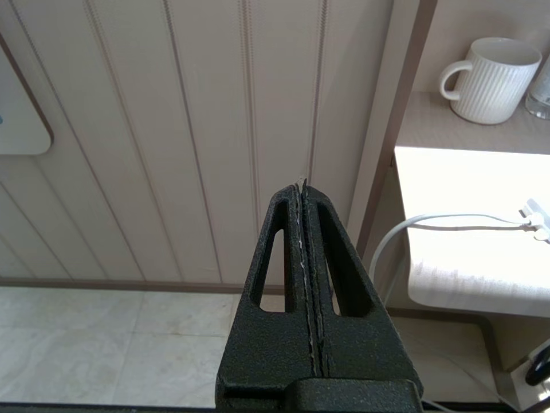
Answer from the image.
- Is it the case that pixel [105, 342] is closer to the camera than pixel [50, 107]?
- no
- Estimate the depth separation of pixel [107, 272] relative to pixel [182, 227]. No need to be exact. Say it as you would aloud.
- one hundred forty-eight millimetres
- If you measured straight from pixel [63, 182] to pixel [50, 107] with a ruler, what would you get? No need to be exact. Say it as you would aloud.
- one hundred ninety-six millimetres
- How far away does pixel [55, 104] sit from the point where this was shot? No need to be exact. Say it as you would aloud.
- six hundred seventy-three millimetres
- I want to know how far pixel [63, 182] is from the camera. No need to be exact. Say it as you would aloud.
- eight hundred twelve millimetres
